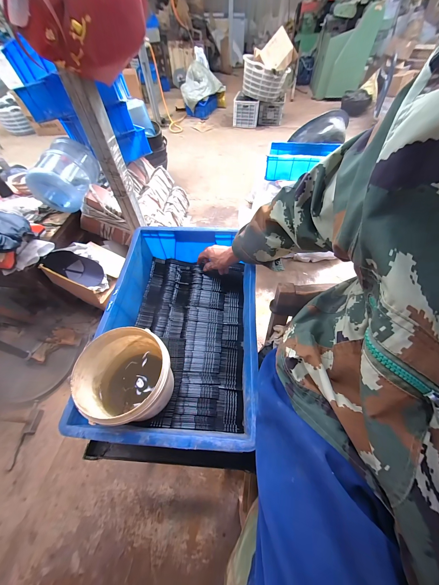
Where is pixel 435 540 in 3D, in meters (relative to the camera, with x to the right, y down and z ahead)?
(0.157, 0.180, 0.151)

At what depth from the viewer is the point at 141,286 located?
619 millimetres

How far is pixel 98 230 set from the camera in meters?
1.482

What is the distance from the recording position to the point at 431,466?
172 millimetres

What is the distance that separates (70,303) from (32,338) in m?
0.284

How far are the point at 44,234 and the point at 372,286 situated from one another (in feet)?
5.242

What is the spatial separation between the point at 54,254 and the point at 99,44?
911 mm

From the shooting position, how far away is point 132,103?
185.6 centimetres

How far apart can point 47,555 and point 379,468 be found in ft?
4.257

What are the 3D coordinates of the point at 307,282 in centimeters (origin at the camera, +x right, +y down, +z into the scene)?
(65.3, -7.8, 154.8)

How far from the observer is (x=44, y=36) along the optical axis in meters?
0.584

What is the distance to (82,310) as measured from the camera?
4.618 feet

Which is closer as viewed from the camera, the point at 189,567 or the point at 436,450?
the point at 436,450

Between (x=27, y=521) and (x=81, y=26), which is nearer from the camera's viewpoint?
(x=81, y=26)

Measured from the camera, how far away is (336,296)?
13.67 inches

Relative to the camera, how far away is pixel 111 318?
48.1 centimetres

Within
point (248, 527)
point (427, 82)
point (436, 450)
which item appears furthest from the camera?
point (248, 527)

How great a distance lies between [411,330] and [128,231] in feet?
5.128

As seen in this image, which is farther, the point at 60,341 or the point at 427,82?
the point at 60,341

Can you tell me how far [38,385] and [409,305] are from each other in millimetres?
1569

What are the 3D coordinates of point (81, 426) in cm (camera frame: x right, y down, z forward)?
(-23.8, 23.2, 36.0)

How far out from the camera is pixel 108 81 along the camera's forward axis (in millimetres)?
768

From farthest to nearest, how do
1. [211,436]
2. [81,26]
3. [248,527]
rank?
[81,26] → [248,527] → [211,436]
